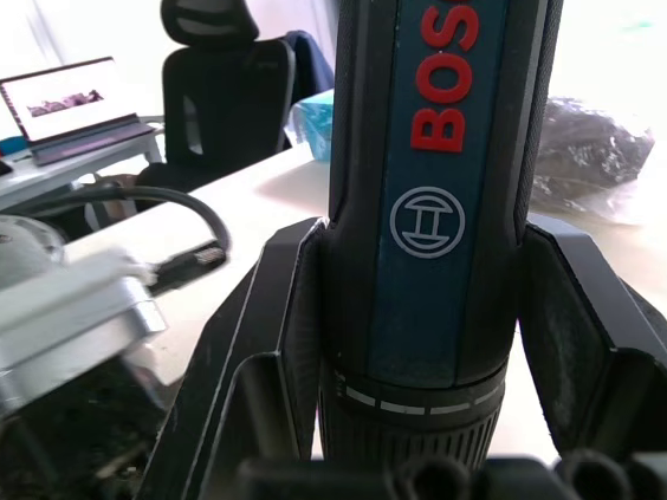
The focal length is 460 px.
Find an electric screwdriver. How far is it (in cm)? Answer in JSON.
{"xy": [449, 24], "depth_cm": 6.4}
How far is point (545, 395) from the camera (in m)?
0.073
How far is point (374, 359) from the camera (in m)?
0.079
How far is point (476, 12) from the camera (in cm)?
6.3
